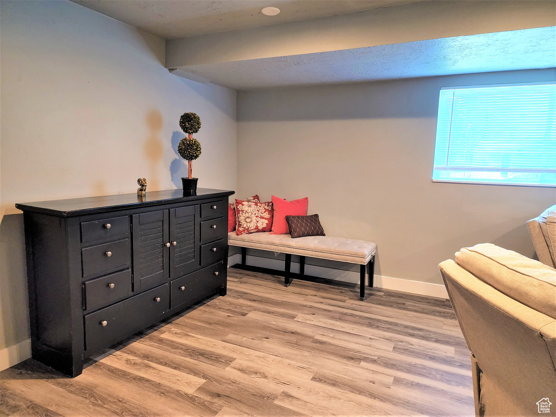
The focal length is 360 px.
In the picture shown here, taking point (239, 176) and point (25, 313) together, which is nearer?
point (25, 313)

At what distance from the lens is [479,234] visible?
342 centimetres

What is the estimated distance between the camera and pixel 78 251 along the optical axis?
6.84 ft

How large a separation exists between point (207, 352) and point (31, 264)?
1245mm

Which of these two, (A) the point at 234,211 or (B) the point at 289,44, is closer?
(B) the point at 289,44

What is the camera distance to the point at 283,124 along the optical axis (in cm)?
421

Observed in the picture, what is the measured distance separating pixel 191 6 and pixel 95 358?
2.45 m

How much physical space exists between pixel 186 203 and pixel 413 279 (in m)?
2.43

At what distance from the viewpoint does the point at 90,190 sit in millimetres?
2695

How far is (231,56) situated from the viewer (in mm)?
2979

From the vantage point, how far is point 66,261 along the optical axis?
6.74ft

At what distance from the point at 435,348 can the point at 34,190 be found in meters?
2.92

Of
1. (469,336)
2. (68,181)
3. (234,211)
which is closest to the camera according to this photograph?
(469,336)

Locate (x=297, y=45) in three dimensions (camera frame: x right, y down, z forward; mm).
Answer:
(150, -1232, 2721)

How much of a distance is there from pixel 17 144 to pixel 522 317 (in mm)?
2685

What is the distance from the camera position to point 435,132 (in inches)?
137

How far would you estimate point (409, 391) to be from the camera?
6.79ft

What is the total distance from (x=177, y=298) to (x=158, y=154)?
131 centimetres

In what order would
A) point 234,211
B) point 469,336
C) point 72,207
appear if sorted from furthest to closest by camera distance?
1. point 234,211
2. point 72,207
3. point 469,336

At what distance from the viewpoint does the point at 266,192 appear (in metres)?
4.41

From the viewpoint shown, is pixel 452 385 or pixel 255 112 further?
pixel 255 112

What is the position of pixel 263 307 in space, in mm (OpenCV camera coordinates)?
(-132, 886, 3230)

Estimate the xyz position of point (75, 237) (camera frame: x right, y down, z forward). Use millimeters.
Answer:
(-1160, 167, 2062)
